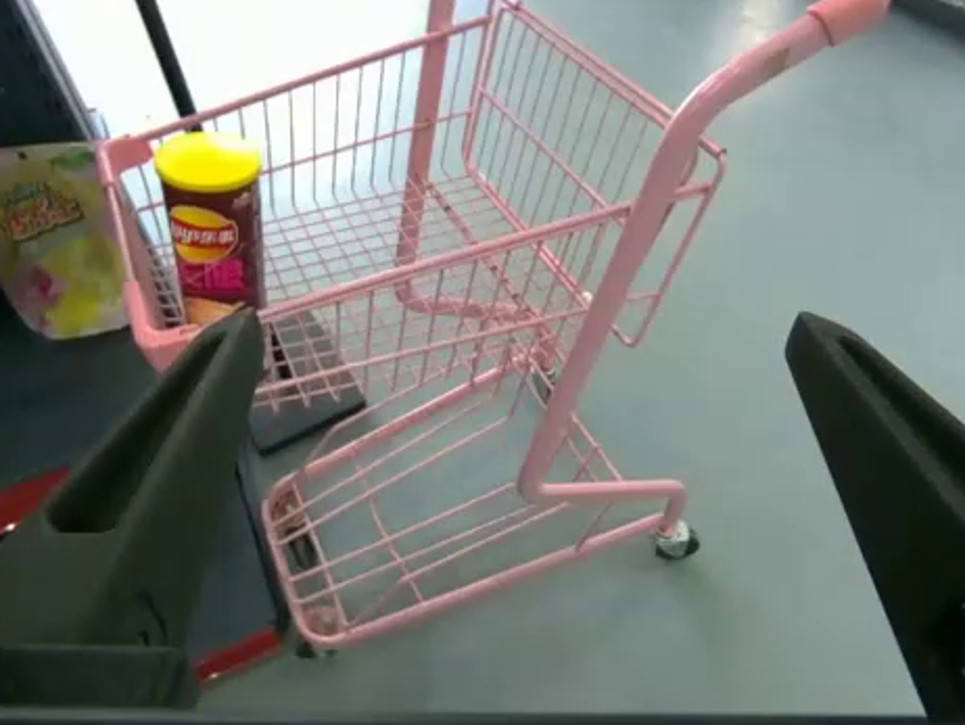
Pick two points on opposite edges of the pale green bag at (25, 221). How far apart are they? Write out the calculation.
True size: about 20.1 cm
Opposite edges: (8, 147), (54, 340)
Apparent size = sqrt((54 - 8)^2 + (340 - 147)^2) = 198 px
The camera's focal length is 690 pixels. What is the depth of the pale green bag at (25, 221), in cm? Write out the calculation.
Distance from the camera = focal length * true size / apparent size = 690 * 20.1 / 198 = 70.0 cm
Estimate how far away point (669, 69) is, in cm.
235.7
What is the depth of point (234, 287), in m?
0.506
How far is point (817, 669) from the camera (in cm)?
103.6
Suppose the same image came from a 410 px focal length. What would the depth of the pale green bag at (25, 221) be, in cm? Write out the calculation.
Distance from the camera = focal length * true size / apparent size = 410 * 20.1 / 198 = 41.6 cm
